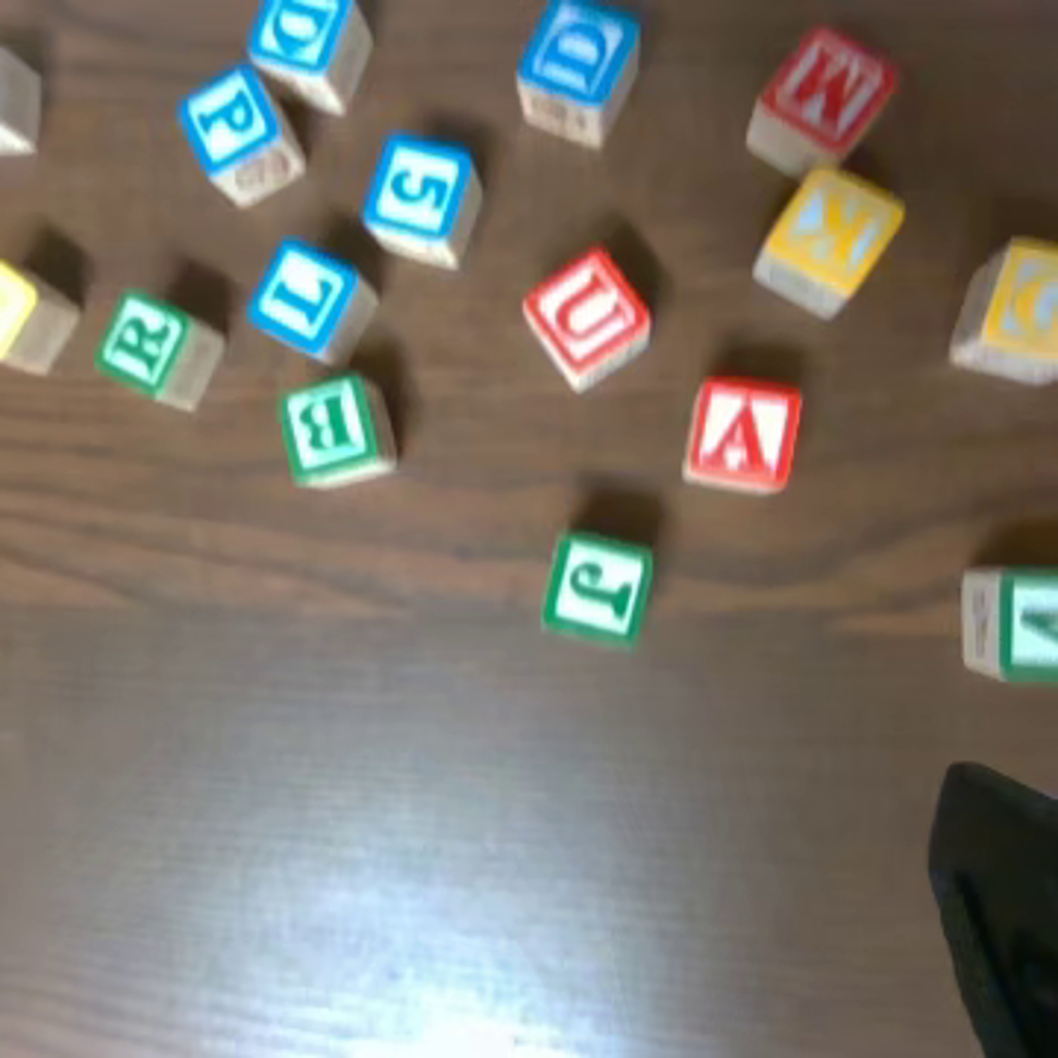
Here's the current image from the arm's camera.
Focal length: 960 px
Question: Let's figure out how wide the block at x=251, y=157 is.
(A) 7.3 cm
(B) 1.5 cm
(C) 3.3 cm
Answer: C

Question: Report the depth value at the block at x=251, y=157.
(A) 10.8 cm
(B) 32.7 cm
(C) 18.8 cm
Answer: B

